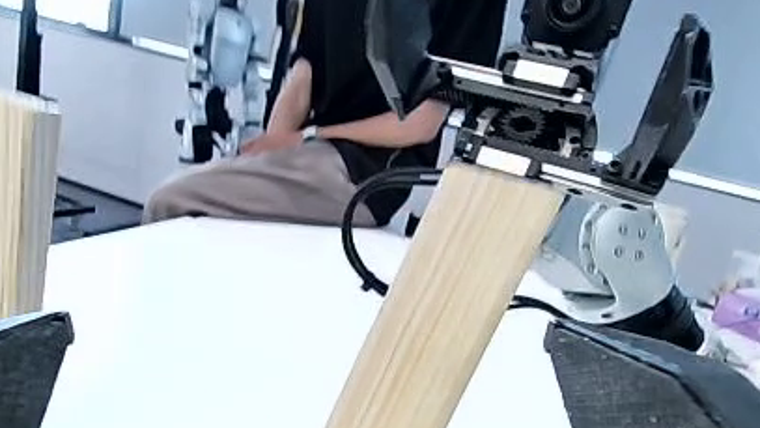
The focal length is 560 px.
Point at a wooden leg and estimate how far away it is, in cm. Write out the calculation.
Position in the image: (486, 219)
Endpoints: (371, 327), (471, 374)
Apparent size = sqrt((471 - 371)**2 + (374 - 327)**2) = 110 px
True size ~ 3.4 cm
Distance = focal length * true size / apparent size = 560 * 3.4 / 110 = 17.3 cm
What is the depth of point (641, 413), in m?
0.072
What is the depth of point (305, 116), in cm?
123.4
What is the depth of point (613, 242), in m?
0.280
